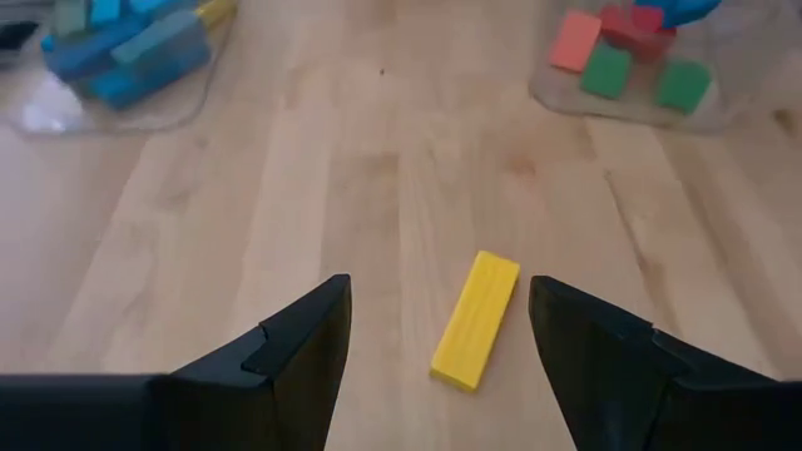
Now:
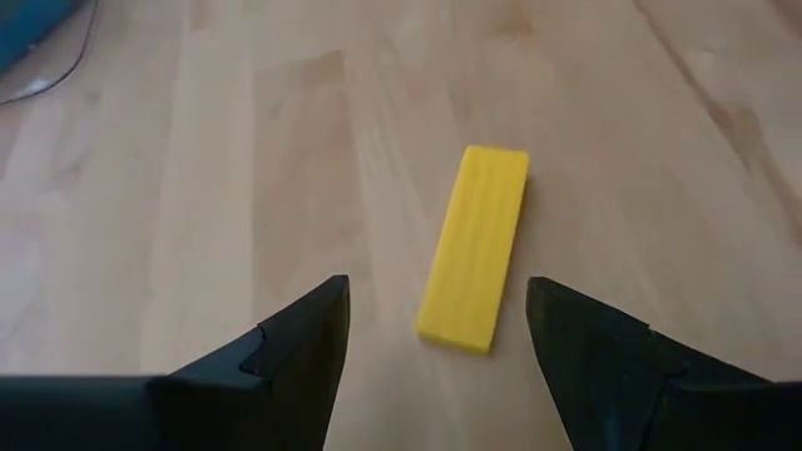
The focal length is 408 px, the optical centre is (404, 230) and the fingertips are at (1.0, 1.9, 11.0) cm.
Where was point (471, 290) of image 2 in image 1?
[470, 349]
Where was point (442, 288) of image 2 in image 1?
[452, 345]
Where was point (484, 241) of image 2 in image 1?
[483, 318]
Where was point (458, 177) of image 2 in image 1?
[471, 271]
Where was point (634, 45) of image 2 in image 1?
[598, 202]
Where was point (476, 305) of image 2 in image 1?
[471, 356]
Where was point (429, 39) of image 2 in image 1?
[461, 161]
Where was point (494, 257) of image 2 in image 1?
[488, 330]
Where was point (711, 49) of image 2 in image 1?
[645, 217]
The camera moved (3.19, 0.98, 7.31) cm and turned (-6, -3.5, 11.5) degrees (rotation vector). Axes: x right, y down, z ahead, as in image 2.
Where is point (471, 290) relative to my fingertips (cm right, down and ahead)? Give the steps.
Same point in image 1: (470, 349)
Lens distortion: small
With the camera's turn undone = (470, 349) rotated by (6, 3.5, -11.5) degrees = (512, 288)
Disparity in x = 512 − 471 = 41 px
Pixels from centre = 512 − 404 = 108 px
Depth = (focal length × move right − pixels from centre × move ahead) ÷ disparity = (408 × 3.19 − 108 × 7.31) ÷ 41 = (1301.52 − 789.48) ÷ 41 = 512.04 ÷ 41 = 12.5 cm
Right of the camera = (x − centre x) × depth ÷ focal length = (471 − 404) × 12.5 ÷ 408 = 2.1 cm
Down from the camera = (y − centre y) × depth ÷ focal length = (290 − 230) × 12.5 ÷ 408 = 1.8 cm
From the fingertips = (right, down, depth) − fingertips = (2.1, 1.8, 12.5) − (1.0, 1.9, 11.0) = (1.1, -0.1, 1.5) cm
Between the fingers? maybe
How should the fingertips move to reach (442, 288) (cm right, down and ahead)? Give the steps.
Same point in image 1: (452, 345)
Lens distortion: small
With the camera's turn undone = (452, 345) rotated by (6, 3.5, -11.5) degrees = (494, 287)
Disparity in x = 494 − 442 = 52 px
Pixels from centre = 494 − 404 = 90 px
Depth = (focal length × move right − pixels from centre × move ahead) ÷ disparity = (408 × 3.19 − 90 × 7.31) ÷ 52 = (1301.52 − 657.9) ÷ 52 = 643.62 ÷ 52 = 12.4 cm
Right of the camera = (x − centre x) × depth ÷ focal length = (442 − 404) × 12.4 ÷ 408 = 1.2 cm
Down from the camera = (y − centre y) × depth ÷ focal length = (288 − 230) × 12.4 ÷ 408 = 1.8 cm
From the fingertips = (right, down, depth) − fingertips = (1.2, 1.8, 12.4) − (1.0, 1.9, 11.0) = (0.2, -0.1, 1.4) cm
Between the fingers? maybe
